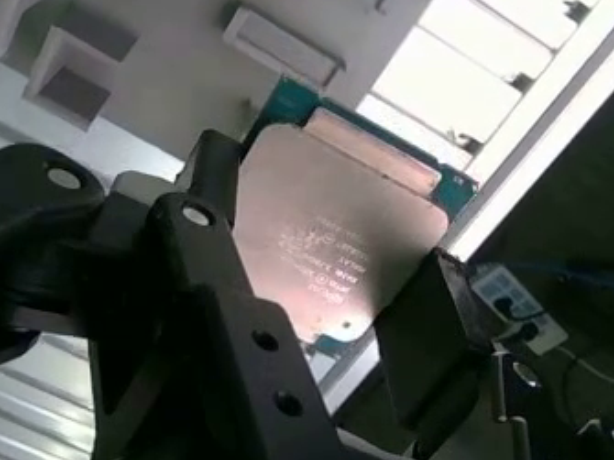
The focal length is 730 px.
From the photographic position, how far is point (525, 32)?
355 millimetres

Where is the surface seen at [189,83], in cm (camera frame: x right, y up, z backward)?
(-5.8, 7.2, -35.8)

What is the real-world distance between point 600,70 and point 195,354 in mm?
333

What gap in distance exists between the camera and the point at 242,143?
13.8 centimetres

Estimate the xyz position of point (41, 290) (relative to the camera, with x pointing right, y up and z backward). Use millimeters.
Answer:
(-37, -8, -99)

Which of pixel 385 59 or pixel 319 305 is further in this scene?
pixel 385 59

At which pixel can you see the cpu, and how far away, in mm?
(334, 240), 145 mm

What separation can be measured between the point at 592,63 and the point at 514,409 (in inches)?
11.67

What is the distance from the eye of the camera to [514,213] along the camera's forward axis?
1.312 metres

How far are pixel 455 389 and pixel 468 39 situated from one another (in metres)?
0.263

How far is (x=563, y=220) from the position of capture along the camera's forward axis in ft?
4.335

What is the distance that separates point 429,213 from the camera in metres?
0.143

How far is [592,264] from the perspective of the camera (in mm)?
1351

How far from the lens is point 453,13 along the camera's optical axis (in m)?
0.349

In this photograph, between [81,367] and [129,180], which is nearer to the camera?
[129,180]

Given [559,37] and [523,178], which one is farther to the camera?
[523,178]

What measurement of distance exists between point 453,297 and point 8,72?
0.300 m

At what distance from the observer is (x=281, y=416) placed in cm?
7.4
